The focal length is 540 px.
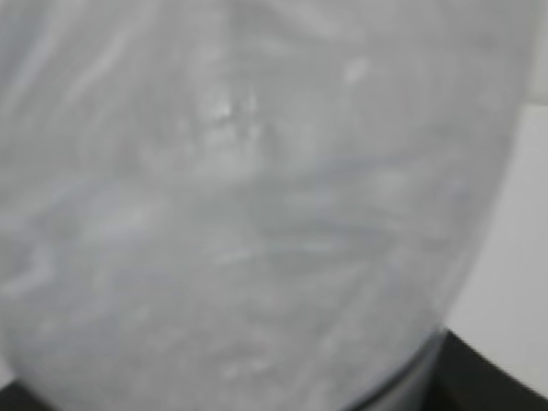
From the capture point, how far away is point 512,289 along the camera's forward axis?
0.338 metres

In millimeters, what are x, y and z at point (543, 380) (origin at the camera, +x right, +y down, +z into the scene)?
(144, 94, 297)

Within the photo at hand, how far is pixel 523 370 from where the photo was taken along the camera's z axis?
301 millimetres

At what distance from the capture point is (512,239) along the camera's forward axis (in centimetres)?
36.7

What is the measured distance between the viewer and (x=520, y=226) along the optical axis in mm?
375

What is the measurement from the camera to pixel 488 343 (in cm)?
31.2

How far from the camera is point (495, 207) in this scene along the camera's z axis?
38.7cm

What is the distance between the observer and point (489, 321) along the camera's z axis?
0.322 meters

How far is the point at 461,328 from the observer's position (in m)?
0.318

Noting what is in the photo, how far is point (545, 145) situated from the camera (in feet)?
1.438
